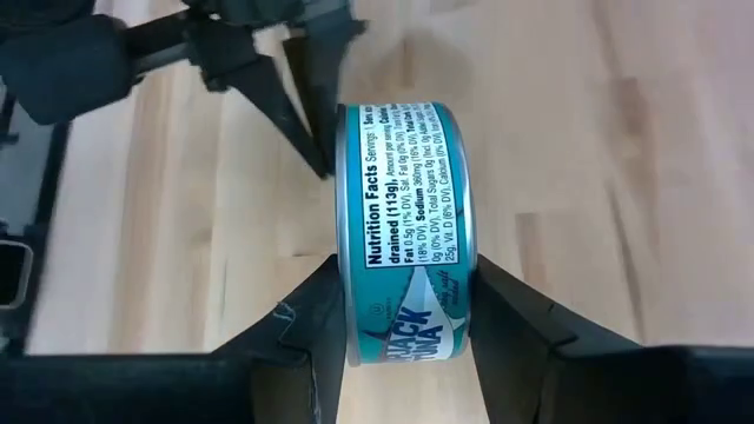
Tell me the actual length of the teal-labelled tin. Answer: 69 millimetres
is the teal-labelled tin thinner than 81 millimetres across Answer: yes
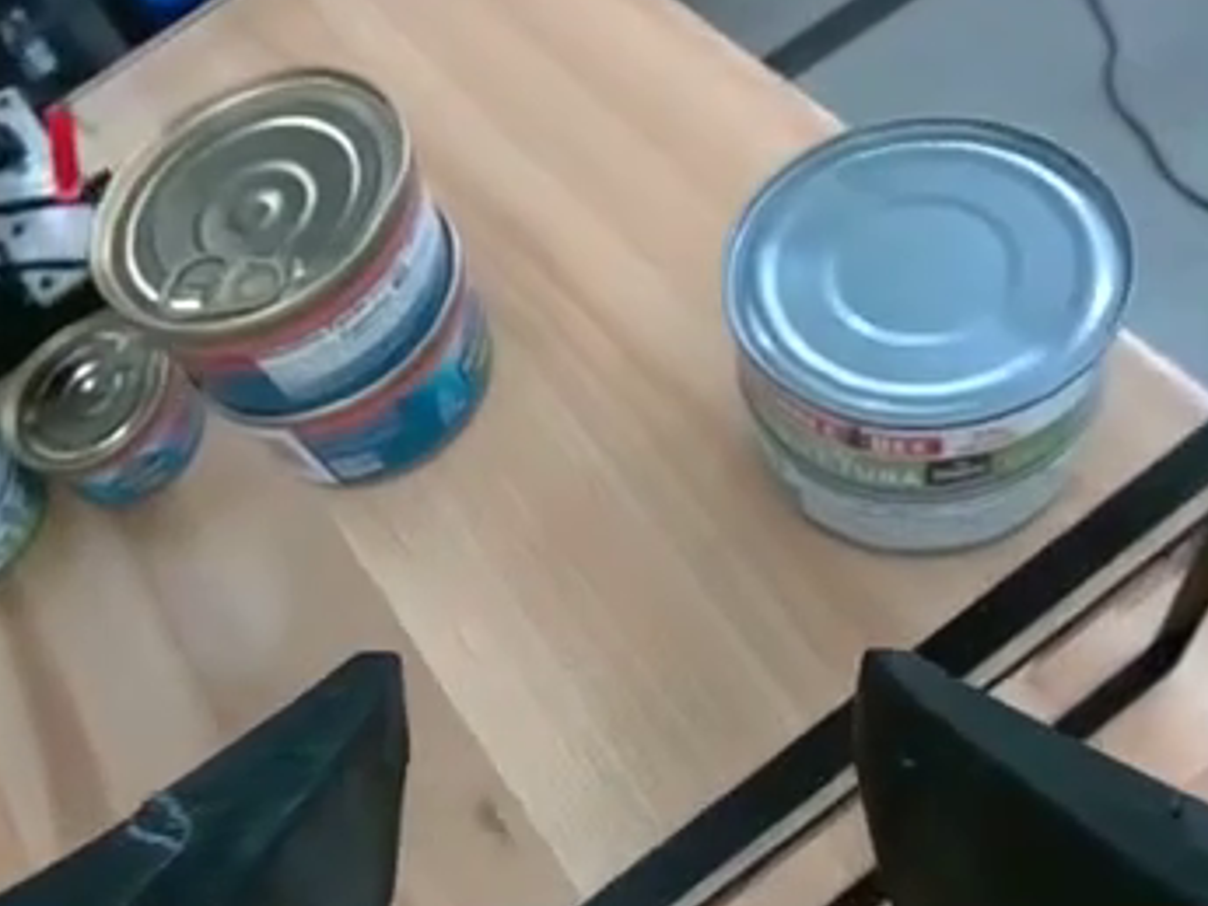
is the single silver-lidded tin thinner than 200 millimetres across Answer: yes
